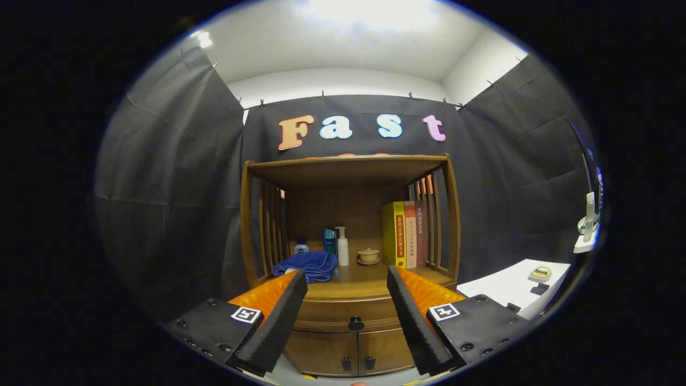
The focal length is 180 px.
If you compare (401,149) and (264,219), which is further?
(401,149)

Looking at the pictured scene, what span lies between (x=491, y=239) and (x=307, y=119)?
1.978 meters

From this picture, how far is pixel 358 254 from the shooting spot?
74.2cm

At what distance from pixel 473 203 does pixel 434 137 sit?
73.2cm

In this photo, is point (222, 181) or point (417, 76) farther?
point (417, 76)

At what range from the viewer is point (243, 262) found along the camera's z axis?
0.910 m

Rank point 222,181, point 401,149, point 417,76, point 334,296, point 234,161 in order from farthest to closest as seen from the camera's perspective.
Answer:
1. point 417,76
2. point 401,149
3. point 234,161
4. point 222,181
5. point 334,296

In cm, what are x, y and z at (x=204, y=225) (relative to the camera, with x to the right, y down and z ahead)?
(-76.3, 15.8, 70.0)

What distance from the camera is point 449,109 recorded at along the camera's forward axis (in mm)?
1405

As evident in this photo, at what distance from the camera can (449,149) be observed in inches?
50.67

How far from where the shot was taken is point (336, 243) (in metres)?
0.719

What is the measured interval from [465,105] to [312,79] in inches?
71.54

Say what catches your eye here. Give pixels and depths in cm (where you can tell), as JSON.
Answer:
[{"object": "small cup", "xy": [368, 256], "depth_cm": 66.5}, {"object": "shut drawer", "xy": [327, 313], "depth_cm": 36.4}, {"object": "folded blue towel", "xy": [308, 265], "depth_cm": 51.1}, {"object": "white table", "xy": [517, 289]}, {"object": "wooden cabinet", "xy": [348, 343]}, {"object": "white pump bottle", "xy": [342, 246], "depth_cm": 70.6}]

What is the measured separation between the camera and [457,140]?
1.309 metres

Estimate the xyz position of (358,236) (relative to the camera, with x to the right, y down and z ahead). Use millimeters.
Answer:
(46, 182, 757)

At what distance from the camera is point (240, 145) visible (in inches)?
44.74

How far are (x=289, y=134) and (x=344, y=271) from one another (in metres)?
1.224

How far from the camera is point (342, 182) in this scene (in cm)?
67.2
